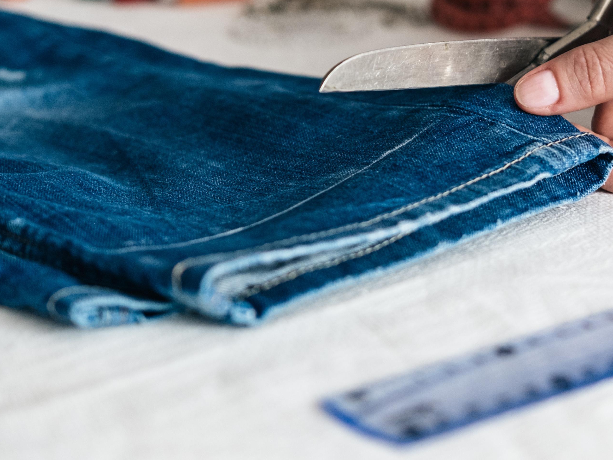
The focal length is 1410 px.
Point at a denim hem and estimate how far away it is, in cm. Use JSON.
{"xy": [320, 256], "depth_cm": 51.0}
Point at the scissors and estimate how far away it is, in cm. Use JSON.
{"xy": [520, 48], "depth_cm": 59.3}
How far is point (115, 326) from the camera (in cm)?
50.3
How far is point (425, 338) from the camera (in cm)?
49.3
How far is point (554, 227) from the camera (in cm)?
55.9
